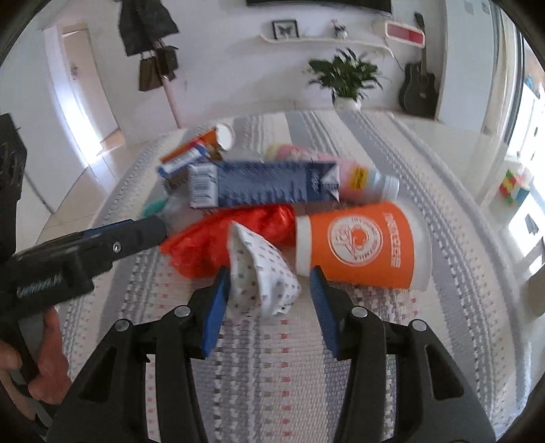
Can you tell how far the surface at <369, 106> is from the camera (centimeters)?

~145.0 cm

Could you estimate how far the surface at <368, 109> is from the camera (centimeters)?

~147.4 cm

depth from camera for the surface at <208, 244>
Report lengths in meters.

~0.163 m

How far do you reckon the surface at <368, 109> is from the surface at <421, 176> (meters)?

~1.593 m

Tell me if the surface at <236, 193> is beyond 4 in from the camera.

yep

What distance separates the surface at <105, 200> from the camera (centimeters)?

~32.4 cm

